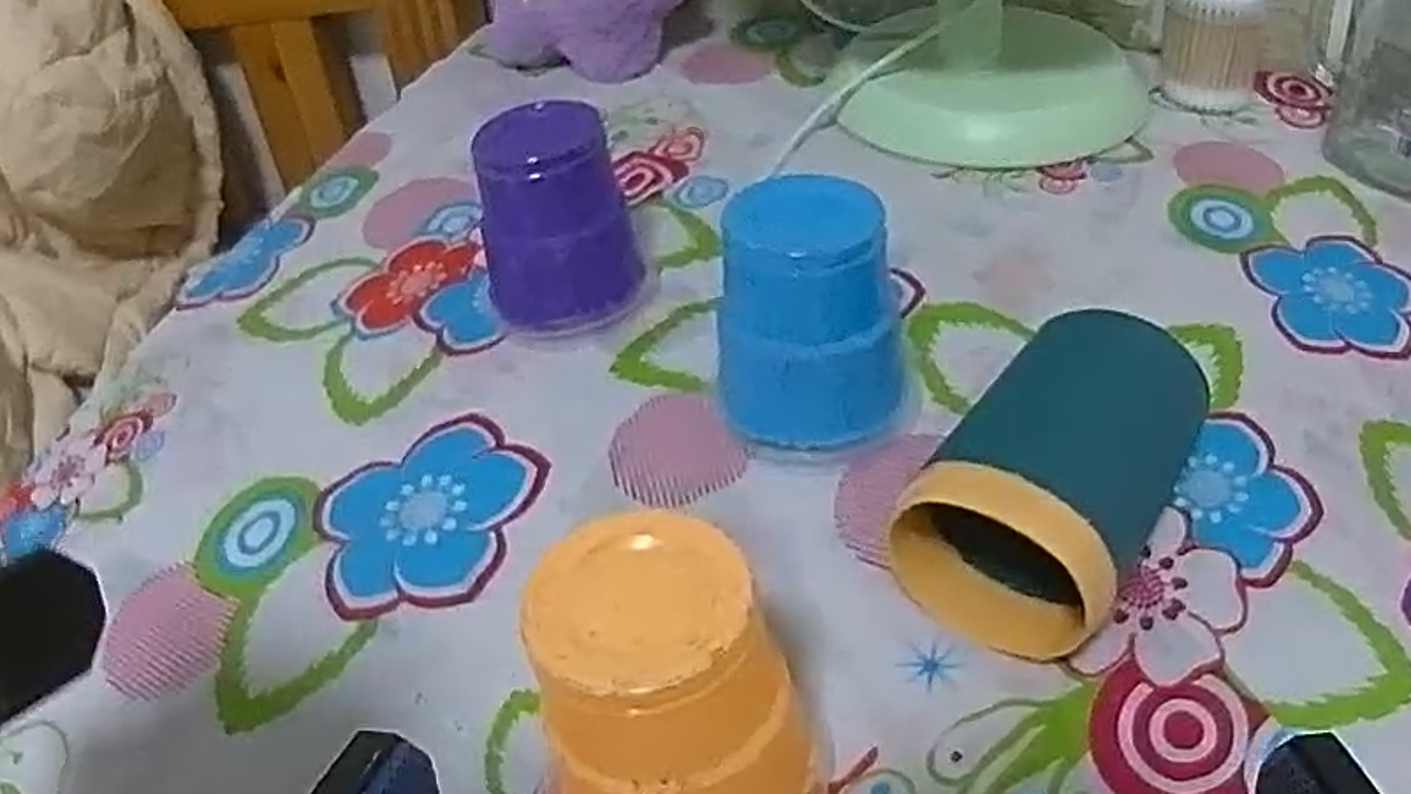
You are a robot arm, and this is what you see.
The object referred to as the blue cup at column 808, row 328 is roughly 4 in long.
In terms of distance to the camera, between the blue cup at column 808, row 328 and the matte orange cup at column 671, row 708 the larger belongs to the blue cup.
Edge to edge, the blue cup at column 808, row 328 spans 2 in.
